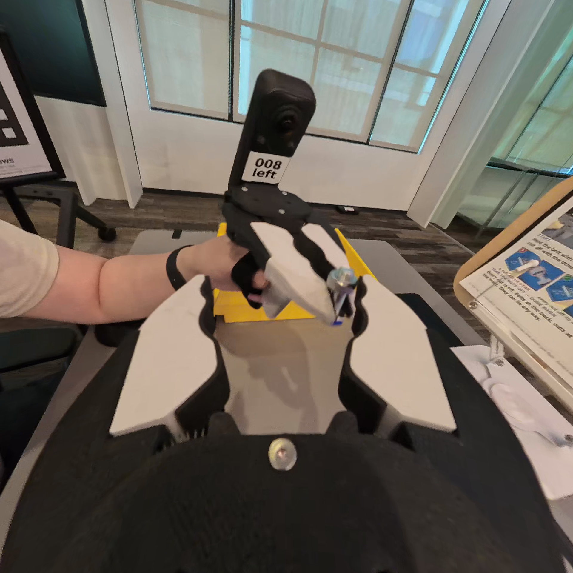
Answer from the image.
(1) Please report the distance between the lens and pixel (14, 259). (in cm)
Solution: About 27 cm.
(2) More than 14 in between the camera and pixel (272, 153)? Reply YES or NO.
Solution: NO.
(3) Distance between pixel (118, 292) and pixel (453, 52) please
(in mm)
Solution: About 3612 mm.
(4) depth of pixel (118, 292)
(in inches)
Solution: About 13 in.
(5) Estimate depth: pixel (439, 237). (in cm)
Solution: About 296 cm.
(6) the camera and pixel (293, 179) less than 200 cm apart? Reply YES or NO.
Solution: NO.
